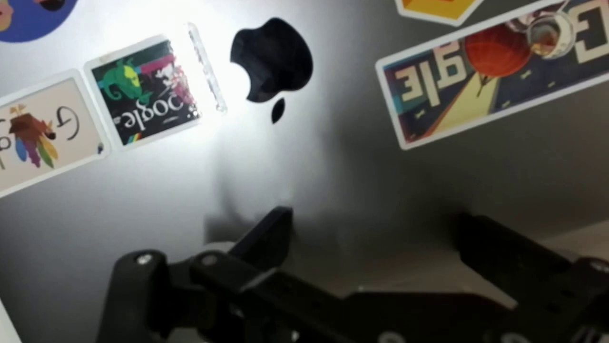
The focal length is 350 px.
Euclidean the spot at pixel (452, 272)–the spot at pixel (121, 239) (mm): 158
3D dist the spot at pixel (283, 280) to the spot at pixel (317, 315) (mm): 15
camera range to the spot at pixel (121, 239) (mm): 167
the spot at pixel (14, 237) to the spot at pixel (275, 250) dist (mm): 129
